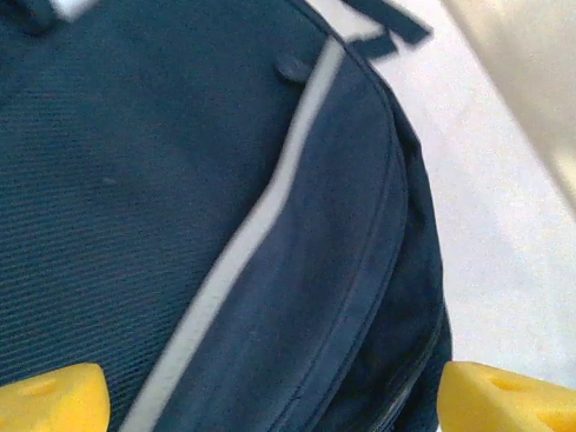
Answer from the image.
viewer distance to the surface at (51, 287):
14.3 cm
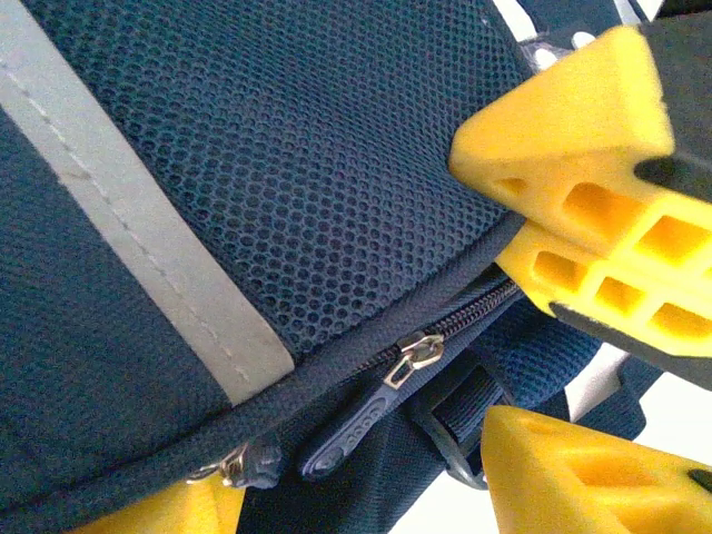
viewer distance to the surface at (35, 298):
6.8 cm
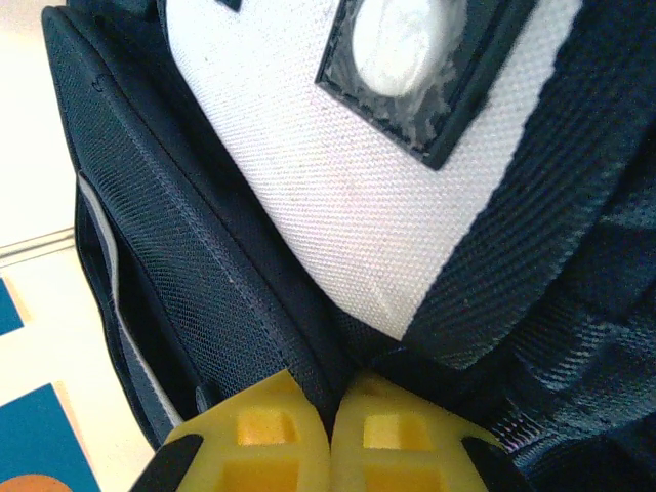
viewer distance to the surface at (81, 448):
66.2 cm
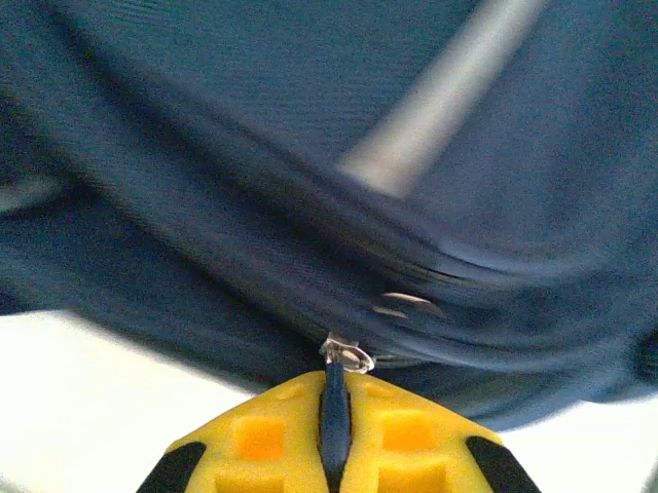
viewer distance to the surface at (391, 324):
9.2 cm
